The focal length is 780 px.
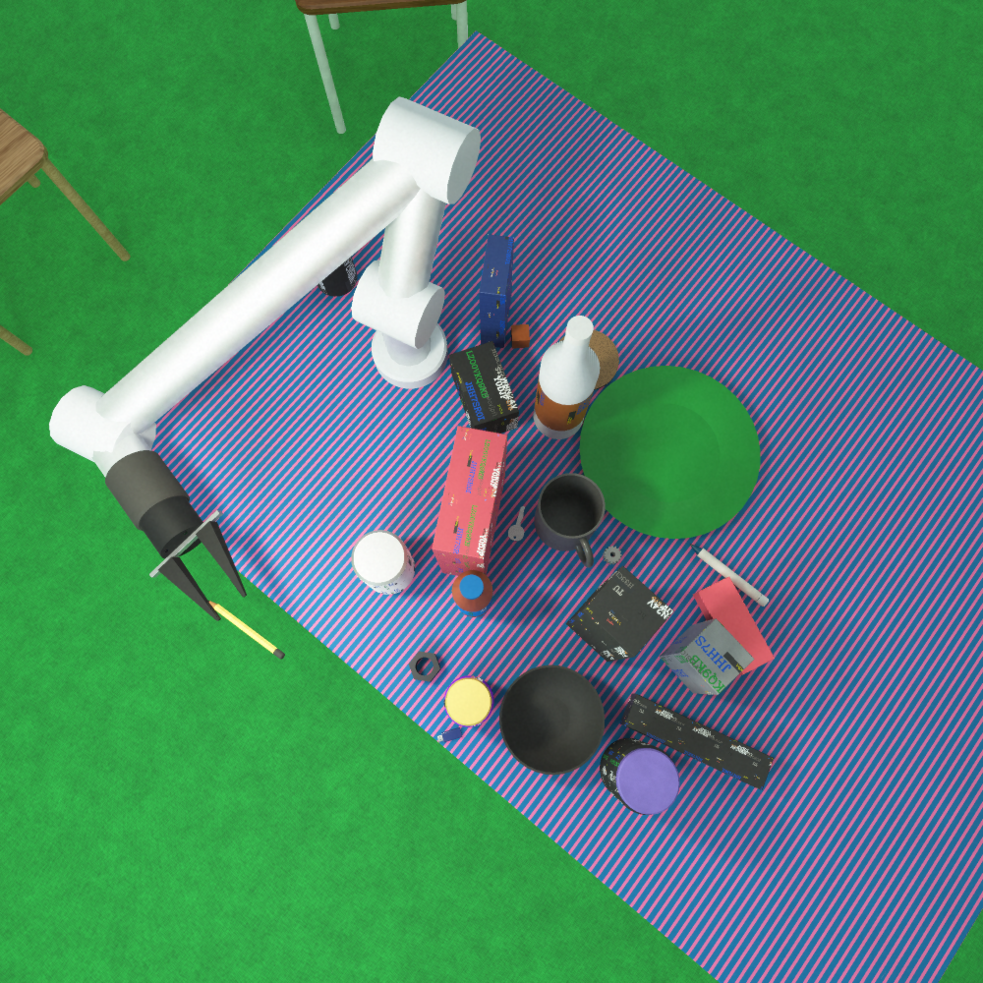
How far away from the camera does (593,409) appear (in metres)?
1.167

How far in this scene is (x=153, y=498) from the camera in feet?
3.186

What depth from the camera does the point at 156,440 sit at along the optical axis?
117.2 centimetres

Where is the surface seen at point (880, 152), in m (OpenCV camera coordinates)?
(1.165, -1.015, 2.337)

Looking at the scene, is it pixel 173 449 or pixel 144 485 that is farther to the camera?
pixel 173 449

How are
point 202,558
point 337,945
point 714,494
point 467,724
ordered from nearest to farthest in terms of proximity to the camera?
point 467,724 → point 714,494 → point 337,945 → point 202,558

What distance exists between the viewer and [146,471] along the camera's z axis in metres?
0.986

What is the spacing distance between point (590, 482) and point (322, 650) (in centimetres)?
117.4

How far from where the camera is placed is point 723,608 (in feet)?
3.545

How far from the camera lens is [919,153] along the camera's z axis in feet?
7.665

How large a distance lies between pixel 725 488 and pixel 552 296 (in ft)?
1.310

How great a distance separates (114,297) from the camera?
2.227 meters

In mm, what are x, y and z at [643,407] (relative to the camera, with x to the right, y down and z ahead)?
(230, -127, 1179)

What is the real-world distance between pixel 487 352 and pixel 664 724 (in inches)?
22.42

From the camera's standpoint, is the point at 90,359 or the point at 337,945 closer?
the point at 337,945

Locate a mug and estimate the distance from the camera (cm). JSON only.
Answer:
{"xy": [569, 514], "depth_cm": 114.1}

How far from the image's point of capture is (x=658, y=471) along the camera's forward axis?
1.156 m

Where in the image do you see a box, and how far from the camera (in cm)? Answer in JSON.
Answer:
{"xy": [471, 501], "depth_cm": 93.3}

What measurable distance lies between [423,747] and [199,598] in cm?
110.3
